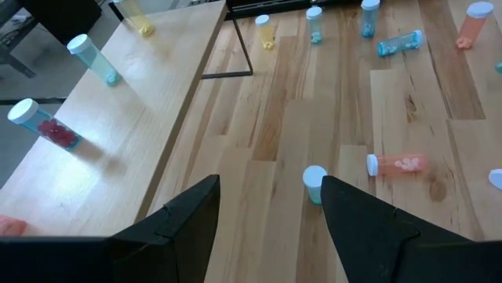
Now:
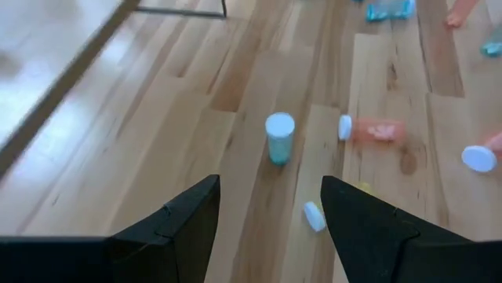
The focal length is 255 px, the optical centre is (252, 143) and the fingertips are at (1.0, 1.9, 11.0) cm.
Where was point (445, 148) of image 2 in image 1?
[471, 171]
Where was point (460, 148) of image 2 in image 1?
[487, 171]
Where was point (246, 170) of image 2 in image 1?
[292, 212]
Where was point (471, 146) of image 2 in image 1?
[497, 169]
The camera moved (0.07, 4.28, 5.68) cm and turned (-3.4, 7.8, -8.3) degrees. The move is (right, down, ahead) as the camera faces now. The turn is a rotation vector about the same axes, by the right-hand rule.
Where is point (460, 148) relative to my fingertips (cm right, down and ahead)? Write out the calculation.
In image 1: (487, 171)
Lens distortion: small
Corrected for the turn = (487, 171) rotated by (3.4, -7.8, 8.3) degrees = (424, 181)
Shift in x = 424 - 460 = -36 px
Pixels from centre = 424 - 252 = 172 px
Depth = (focal length * move right - pixels from centre * move ahead) / shift = (255 * 0.07 - 172 * 5.68) / (-36) = (17.85 - 976.96) / (-36) = -959.11 / (-36) = 26.6 cm
Right of the camera: about 22.0 cm
Down from the camera: about 0.6 cm
From the fingertips = (right, down, depth) - fingertips = (22.0, 0.6, 26.6) - (1.0, 1.9, 11.0) = (21.0, -1.3, 15.6) cm
If I closed now, would that point be between the fingertips? no
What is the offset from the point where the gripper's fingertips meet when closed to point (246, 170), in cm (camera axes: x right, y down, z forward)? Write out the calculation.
In image 1: (292, 212)
Lens distortion: small
Corrected for the turn = (292, 212) rotated by (3.4, -7.8, 8.3) degrees = (248, 198)
Shift in y = 198 - 170 = 28 px
Pixels from centre = 198 - 143 = 55 px
Depth = (focal length * move down - pixels from centre * move ahead) / shift = (255 * 4.28 - 55 * 5.68) / 28 = (1091.4 - 312.4) / 28 = 779 / 28 = 27.8 cm
Right of the camera = (x - centre x) * depth / focal length = (246 - 252) * 27.8 / 255 = -0.7 cm
Down from the camera = (y - centre y) * depth / focal length = (170 - 143) * 27.8 / 255 = 2.9 cm
From the fingertips = (right, down, depth) - fingertips = (-0.7, 2.9, 27.8) - (1.0, 1.9, 11.0) = (-1.7, 1.0, 16.8) cm
If I closed now, would that point be between the fingertips? no
